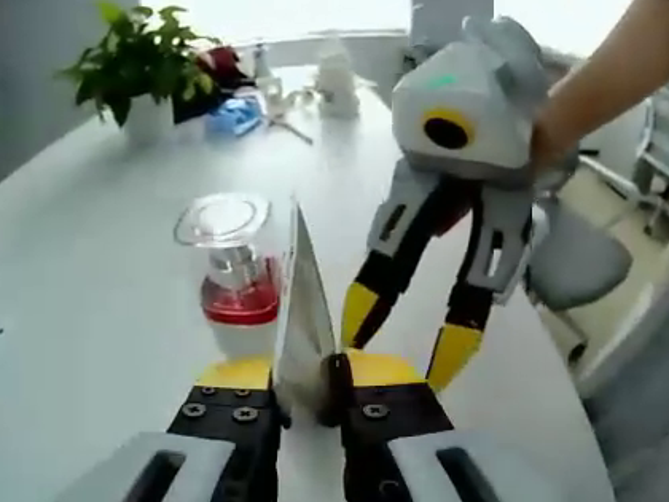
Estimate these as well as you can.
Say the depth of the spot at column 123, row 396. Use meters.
0.221m
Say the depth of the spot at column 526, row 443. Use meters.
0.187m
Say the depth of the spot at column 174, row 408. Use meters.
0.220m
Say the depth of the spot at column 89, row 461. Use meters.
0.168m
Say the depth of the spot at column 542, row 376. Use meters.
0.229m
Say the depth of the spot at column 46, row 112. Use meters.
1.628m
